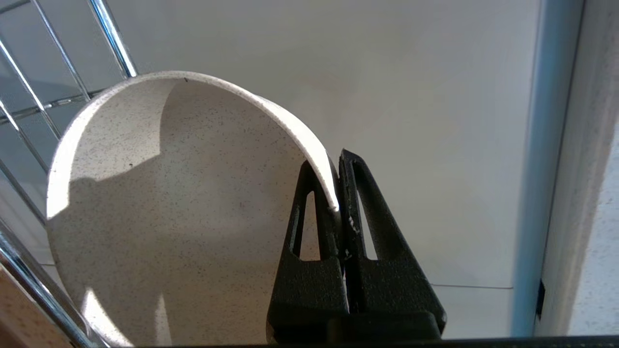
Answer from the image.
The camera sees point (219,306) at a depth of 0.172 m.
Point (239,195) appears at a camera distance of 0.170 m.
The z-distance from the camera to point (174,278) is 0.175 m.
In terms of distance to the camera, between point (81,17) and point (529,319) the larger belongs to point (529,319).
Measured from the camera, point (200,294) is 0.174 m away.
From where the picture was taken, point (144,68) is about 0.267 m away.
